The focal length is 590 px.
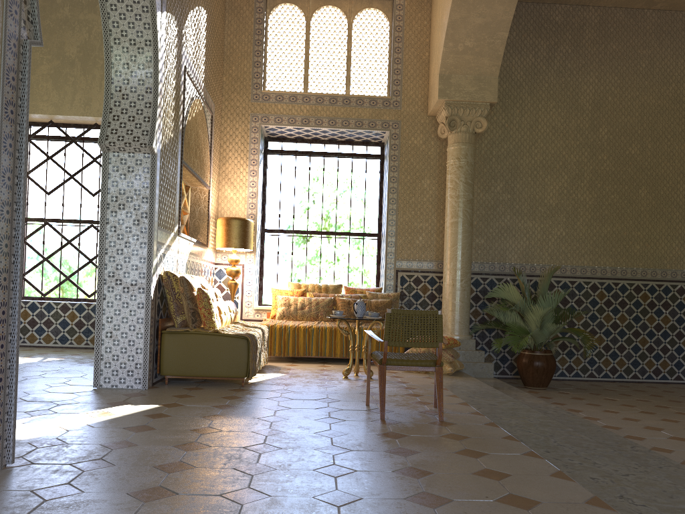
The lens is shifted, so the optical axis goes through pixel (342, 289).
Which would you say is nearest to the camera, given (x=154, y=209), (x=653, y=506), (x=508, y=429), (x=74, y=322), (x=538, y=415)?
(x=653, y=506)

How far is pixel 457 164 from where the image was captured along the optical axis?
12124 millimetres

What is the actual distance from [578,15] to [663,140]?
336 centimetres

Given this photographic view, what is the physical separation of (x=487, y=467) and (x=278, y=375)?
5.34 m

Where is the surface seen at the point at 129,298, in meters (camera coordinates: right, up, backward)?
(-2.79, -0.11, -7.77)

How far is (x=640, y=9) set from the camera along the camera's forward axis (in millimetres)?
13242

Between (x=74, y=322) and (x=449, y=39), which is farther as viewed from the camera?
(x=74, y=322)

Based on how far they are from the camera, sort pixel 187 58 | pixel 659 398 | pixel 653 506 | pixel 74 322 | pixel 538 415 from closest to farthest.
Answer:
pixel 653 506 < pixel 538 415 < pixel 187 58 < pixel 659 398 < pixel 74 322

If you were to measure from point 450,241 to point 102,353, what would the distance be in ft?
23.5

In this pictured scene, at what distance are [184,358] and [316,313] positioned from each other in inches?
168

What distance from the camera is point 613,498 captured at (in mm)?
4071

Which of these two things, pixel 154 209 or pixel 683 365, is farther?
pixel 683 365

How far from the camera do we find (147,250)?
25.5 feet

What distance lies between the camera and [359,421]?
6.28 meters

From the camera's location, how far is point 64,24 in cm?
1269

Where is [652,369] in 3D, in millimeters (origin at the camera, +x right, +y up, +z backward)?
(6897, -1771, -13176)

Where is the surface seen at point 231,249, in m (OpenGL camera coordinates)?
(-2.33, 0.85, -12.37)

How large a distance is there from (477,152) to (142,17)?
782 centimetres

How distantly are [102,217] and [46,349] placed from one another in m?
5.95

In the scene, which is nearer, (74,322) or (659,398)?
(659,398)

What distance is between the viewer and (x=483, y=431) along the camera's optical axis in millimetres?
6019

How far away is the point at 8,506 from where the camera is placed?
3.52 metres

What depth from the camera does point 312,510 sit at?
364 centimetres
